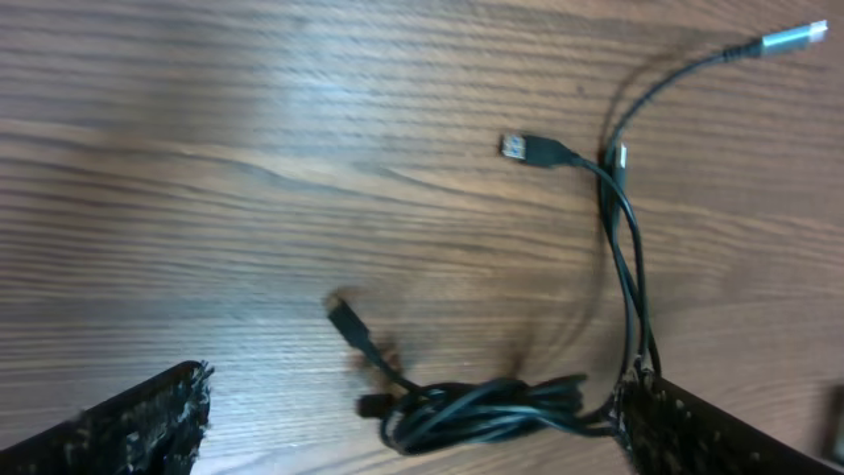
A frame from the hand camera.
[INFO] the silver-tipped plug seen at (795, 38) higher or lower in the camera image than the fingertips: Higher
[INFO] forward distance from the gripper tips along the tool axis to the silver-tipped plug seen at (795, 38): 27.1 centimetres
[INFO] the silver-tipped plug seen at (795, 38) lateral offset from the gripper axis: Right by 27.1 centimetres
